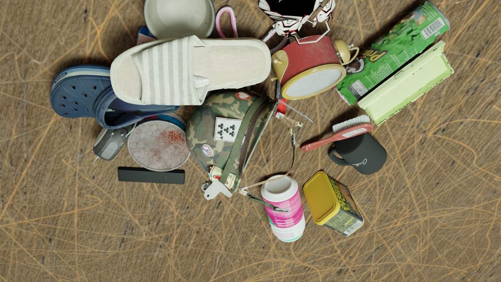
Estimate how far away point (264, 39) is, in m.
0.670
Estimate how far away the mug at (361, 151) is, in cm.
81.5
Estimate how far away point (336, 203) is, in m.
0.823
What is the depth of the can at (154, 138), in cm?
76.3
